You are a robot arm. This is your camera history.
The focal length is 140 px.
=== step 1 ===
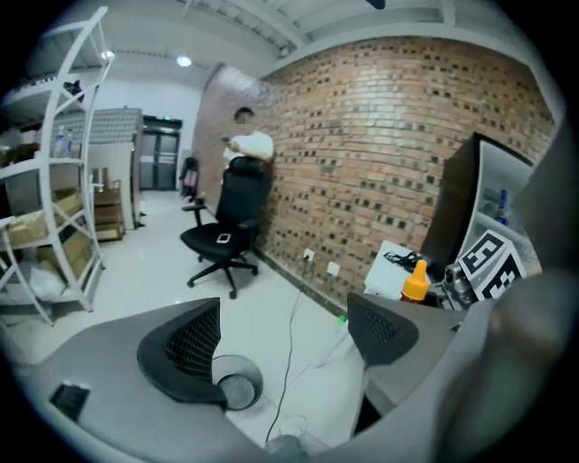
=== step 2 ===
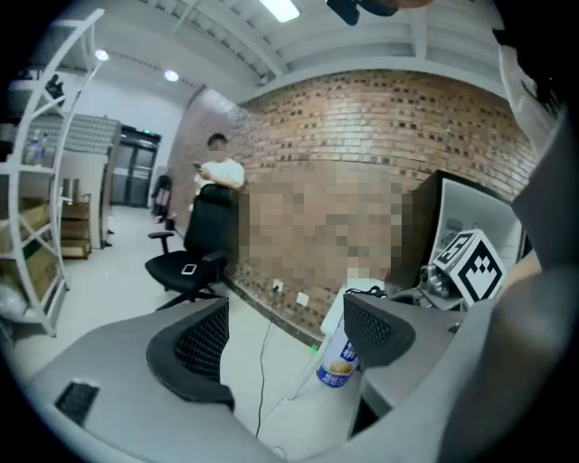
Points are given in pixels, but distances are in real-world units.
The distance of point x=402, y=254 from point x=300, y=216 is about 73 cm.
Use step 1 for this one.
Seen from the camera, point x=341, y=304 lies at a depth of 99 cm.
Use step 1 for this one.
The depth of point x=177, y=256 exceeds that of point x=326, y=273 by 21 cm.
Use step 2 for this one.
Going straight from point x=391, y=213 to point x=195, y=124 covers 454 cm.
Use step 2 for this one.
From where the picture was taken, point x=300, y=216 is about 104 cm away.
